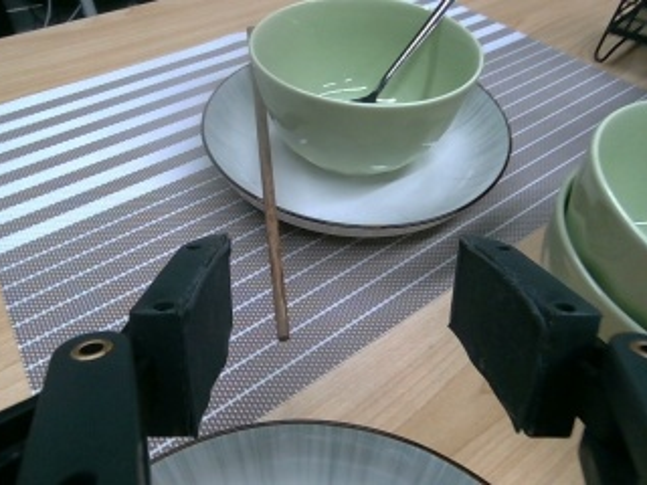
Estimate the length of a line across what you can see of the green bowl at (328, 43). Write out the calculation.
Physical size ≈ 10.3 cm
Opposite edges: (257, 87), (470, 87)
Size in pixels = 470 − 257 = 213 px
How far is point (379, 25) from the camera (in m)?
0.272
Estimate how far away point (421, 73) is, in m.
0.270
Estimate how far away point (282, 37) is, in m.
0.258
